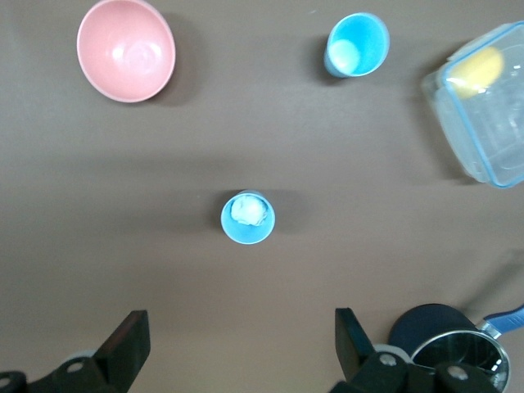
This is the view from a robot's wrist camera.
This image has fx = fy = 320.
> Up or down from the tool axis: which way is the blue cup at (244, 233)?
down
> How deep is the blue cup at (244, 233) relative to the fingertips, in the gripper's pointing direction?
13.6in
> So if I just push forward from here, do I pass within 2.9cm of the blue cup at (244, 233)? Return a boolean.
false
